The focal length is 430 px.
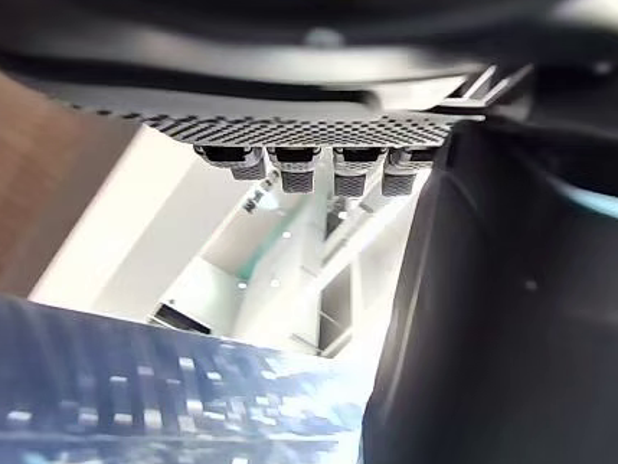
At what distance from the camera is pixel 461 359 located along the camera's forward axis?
5.9 cm

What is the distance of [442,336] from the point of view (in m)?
0.061

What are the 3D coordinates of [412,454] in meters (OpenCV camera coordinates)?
(0.016, 0.034, 0.067)

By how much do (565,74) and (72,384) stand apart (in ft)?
0.406

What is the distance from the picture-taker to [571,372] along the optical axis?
5.0cm

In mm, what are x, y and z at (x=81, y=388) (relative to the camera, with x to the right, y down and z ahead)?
(-57, 40, 114)

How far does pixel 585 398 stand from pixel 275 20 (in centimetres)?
5.7

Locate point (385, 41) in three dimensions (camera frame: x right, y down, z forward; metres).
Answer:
(0.009, -0.022, 0.047)

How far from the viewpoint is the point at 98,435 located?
0.384 feet

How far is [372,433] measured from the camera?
80mm

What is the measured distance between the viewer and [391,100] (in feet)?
0.186

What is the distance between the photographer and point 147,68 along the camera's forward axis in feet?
0.172

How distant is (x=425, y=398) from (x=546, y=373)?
19 mm

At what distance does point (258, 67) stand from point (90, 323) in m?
0.097

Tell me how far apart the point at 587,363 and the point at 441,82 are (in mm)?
38

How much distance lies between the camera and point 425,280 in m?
0.065

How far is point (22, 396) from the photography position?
0.103 metres
